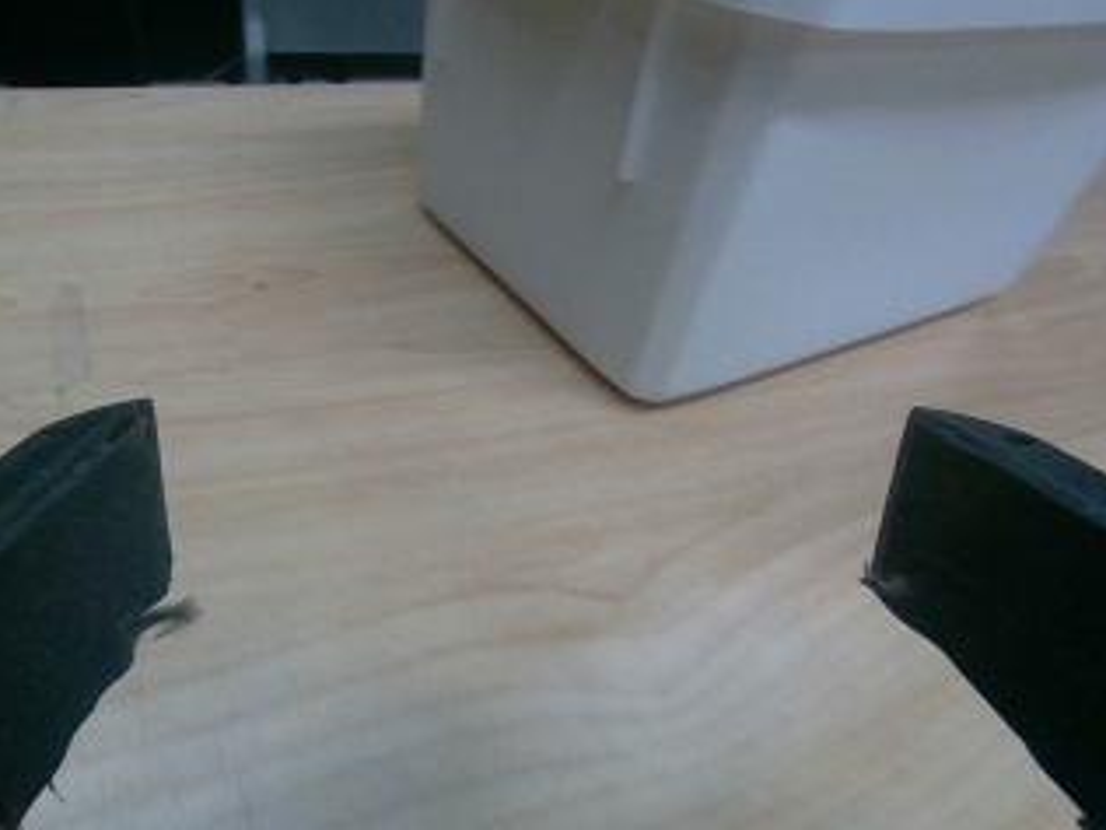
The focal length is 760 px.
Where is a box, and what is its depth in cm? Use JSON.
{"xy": [792, 162], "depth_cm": 19.4}
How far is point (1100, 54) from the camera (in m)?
0.237
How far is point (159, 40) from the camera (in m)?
1.645
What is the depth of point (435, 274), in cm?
29.0
